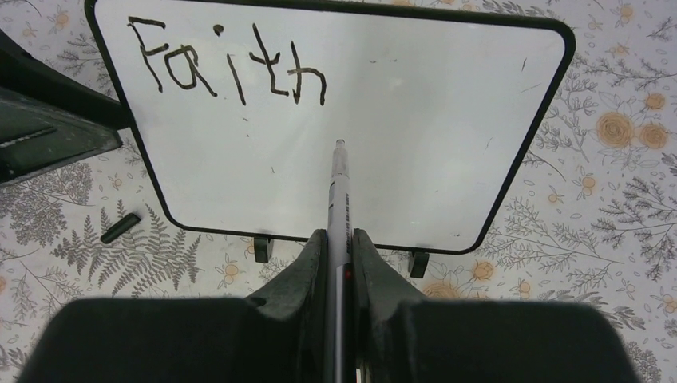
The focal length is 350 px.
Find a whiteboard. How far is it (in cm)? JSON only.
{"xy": [424, 88], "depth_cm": 22.9}
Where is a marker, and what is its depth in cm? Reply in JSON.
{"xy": [339, 363], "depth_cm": 8.6}
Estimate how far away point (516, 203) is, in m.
0.358
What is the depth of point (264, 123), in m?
0.253
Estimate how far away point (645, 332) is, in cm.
34.0
